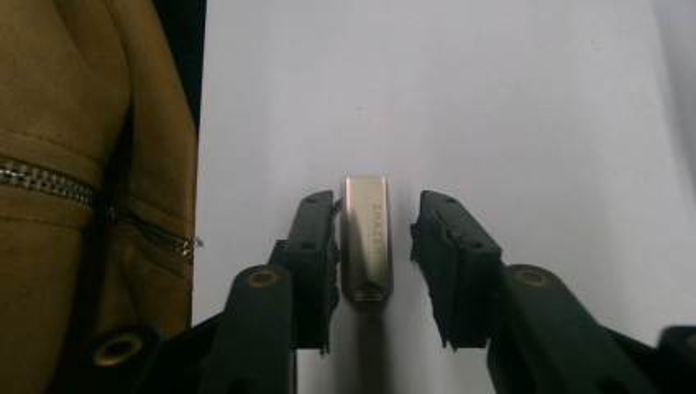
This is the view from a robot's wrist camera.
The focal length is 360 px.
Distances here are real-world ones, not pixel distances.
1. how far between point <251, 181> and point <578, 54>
4.6 inches.
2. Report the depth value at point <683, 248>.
4.2 inches.
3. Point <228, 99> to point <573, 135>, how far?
4.4 inches.
